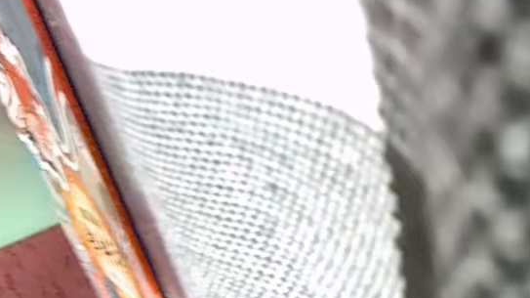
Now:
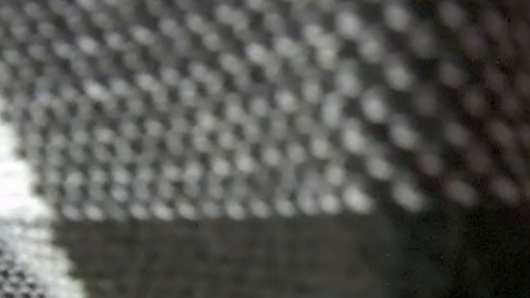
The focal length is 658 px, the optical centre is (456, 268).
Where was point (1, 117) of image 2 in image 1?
moved
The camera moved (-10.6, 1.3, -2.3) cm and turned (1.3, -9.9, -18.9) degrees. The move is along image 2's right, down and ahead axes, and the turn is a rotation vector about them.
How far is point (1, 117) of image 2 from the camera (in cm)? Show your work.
Match in image 1: it moved, so can't triangulate
Depth ≈ 5.1 cm
